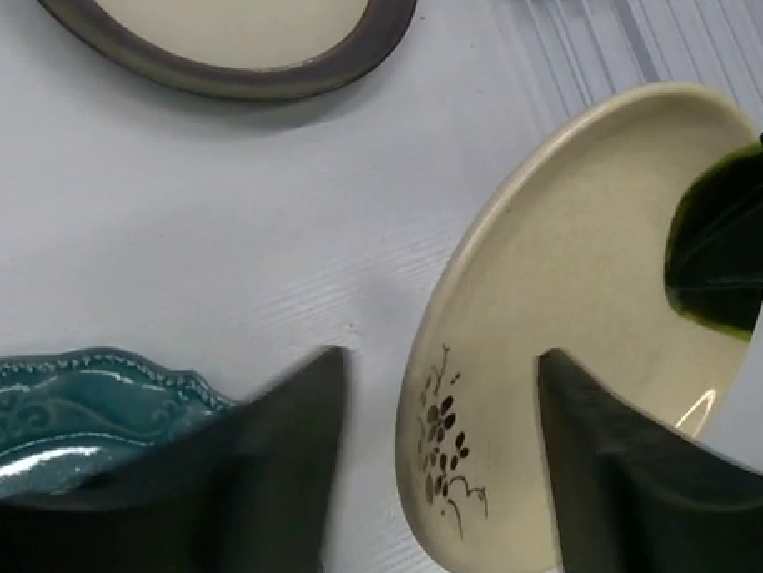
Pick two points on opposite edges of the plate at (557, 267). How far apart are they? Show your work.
Real span ≈ 14.7 cm
Edges: (433, 557), (734, 107)
Apparent span = √((734 - 433)² + (557 - 107)²) = 541 px
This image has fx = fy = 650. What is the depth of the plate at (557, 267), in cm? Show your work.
Distance = focal length · real span / apparent span = 650 · 14.7 / 541 = 17.7 cm
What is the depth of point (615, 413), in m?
0.100
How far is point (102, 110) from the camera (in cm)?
33.0
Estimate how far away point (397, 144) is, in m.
0.397
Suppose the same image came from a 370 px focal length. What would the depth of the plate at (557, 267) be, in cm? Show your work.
Distance = focal length · real span / apparent span = 370 · 14.7 / 541 = 10.1 cm
